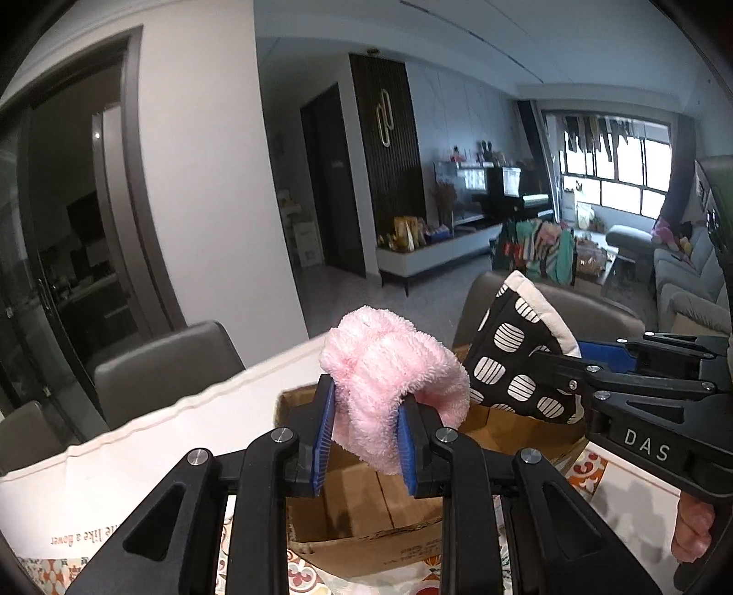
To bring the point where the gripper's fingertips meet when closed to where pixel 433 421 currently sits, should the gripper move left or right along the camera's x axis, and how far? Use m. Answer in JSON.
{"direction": "right", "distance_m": 0.023}

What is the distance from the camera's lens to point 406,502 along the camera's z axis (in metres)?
0.26

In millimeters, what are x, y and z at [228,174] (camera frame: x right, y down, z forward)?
(-604, -617, 1052)

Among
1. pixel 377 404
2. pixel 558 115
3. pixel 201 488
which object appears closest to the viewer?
pixel 201 488

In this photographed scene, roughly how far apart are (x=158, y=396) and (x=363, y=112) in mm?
2535

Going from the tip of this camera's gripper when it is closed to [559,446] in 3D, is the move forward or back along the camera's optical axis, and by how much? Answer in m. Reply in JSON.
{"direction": "forward", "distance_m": 0.048}

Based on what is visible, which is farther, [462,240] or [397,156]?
[462,240]

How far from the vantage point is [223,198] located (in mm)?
1079

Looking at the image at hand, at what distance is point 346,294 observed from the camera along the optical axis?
2.69 metres

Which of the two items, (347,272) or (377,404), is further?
(347,272)

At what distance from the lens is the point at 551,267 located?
1.08 meters

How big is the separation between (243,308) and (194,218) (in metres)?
0.50

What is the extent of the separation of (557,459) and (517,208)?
3762mm

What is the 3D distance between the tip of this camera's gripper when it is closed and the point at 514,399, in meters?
0.10

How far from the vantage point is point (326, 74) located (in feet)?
6.84

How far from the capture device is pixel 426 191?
2703mm

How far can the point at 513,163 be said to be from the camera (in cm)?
344.6

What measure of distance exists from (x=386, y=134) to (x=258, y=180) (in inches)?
62.75

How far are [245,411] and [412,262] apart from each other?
211.5 centimetres

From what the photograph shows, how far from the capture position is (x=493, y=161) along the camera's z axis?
310.0 cm

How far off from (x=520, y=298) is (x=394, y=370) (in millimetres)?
92

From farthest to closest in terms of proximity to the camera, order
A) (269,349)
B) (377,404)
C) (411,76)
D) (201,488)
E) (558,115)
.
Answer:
(558,115) > (411,76) > (269,349) > (377,404) > (201,488)

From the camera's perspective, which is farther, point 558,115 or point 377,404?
point 558,115

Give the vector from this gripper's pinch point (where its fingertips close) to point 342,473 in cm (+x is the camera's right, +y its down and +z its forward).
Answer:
(-2.5, 16.2, 17.2)

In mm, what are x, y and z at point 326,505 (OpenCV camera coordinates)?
(-42, 220, 264)

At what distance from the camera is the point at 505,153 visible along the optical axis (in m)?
3.29

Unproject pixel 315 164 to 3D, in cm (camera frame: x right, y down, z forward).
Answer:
(-56.2, -174.7, 300.3)
